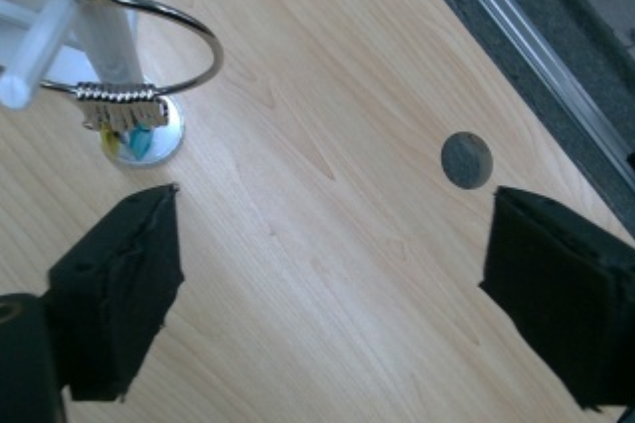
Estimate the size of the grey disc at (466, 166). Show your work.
Actual span ≈ 4.9 cm
Opposite edges: (466, 132), (466, 188)
Span in pixels = 188 − 132 = 56 px
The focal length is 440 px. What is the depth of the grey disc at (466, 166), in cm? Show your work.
Distance from the camera = focal length × actual span / span in pixels = 440 × 4.9 / 56 = 38.5 cm
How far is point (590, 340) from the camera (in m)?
0.068
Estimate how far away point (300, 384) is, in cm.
30.7
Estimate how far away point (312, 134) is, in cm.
33.5
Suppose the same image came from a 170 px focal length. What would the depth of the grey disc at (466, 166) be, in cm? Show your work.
Distance from the camera = focal length × actual span / span in pixels = 170 × 4.9 / 56 = 14.9 cm
